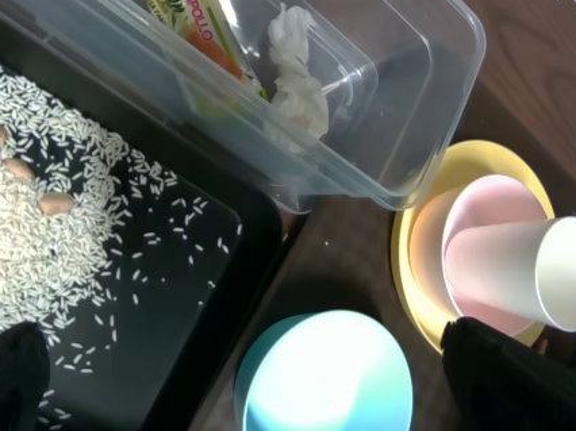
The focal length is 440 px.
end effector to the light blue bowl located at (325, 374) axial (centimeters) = 14.6
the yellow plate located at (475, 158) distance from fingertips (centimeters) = 34.1
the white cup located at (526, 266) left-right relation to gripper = right
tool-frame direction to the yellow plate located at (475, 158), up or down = down
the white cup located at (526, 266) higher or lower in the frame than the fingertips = higher
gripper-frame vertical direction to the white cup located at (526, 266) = down
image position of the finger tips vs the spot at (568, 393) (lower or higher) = higher
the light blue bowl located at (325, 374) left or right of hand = right
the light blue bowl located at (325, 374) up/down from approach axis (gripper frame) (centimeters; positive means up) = -17.9
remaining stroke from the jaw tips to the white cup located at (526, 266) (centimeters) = 16.4
